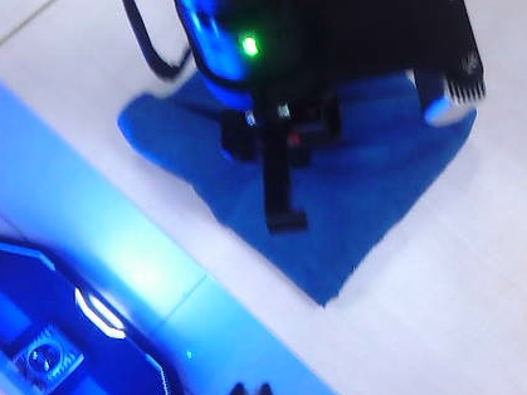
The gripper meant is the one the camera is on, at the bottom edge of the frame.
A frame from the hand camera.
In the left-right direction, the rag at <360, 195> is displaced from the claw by four centimetres to the right.
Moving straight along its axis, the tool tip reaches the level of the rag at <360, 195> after twenty-three centimetres.
